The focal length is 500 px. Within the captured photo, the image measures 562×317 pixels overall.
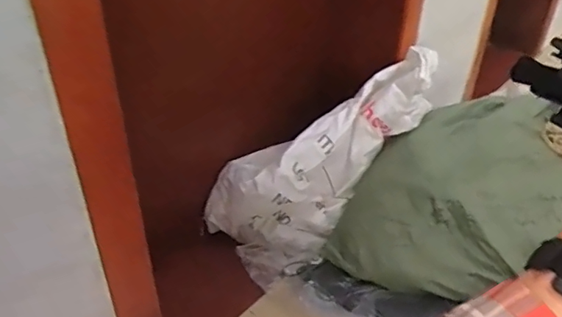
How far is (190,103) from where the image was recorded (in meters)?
1.088

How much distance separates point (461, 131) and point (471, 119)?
0.045m

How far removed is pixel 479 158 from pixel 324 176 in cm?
39.1

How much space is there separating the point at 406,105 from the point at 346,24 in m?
0.272

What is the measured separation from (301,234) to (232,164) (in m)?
0.253

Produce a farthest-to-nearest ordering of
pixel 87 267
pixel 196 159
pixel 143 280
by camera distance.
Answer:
pixel 196 159, pixel 143 280, pixel 87 267

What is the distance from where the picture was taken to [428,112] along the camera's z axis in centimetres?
130.3

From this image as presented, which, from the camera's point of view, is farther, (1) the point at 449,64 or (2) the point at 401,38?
(1) the point at 449,64

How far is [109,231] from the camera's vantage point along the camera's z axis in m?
1.044

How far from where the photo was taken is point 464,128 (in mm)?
1278

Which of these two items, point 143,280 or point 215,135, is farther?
point 215,135

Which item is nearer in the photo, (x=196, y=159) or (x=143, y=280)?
(x=143, y=280)

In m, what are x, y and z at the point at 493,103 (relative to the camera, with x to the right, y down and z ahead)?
(0.567, -0.146, 1.329)

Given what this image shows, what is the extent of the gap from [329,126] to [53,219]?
2.178 feet

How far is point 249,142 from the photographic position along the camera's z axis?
1.315 meters

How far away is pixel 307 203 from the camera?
1.234 metres

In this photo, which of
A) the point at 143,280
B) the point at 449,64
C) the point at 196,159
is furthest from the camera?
the point at 449,64

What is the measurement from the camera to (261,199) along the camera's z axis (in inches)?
47.31

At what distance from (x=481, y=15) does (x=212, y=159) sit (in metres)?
1.040

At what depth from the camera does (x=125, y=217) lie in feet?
3.344

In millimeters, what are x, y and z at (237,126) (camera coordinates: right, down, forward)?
(-106, -79, 1228)

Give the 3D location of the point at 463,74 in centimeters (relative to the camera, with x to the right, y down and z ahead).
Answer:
(60.9, -28.1, 166.4)

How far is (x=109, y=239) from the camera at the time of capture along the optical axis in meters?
1.046
